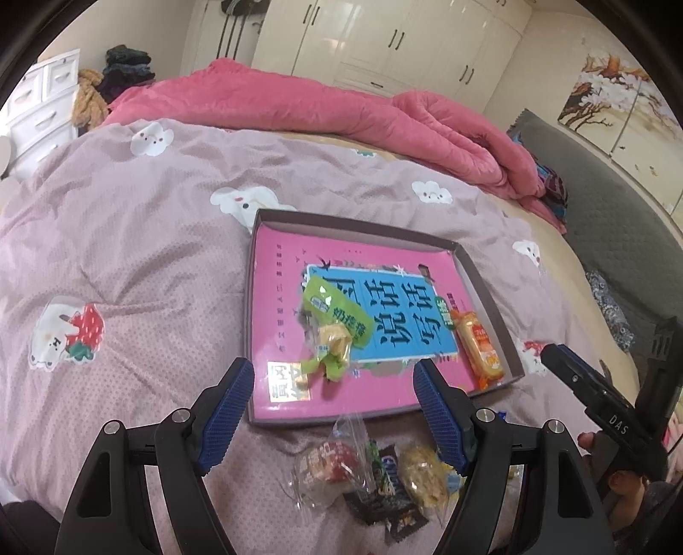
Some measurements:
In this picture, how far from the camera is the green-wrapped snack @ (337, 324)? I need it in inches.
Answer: Approximately 8.7 inches.
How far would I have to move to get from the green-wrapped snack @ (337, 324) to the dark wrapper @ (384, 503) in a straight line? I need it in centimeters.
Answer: Close to 14.7 centimeters.
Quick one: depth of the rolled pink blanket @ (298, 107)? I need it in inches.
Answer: It's about 21.0 inches away.
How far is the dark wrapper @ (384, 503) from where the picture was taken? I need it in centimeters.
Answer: It's about 13.0 centimeters away.
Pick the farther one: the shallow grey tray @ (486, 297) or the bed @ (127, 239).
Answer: The shallow grey tray is further.
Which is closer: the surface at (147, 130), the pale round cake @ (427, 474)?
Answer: The nearer one is the pale round cake @ (427, 474).
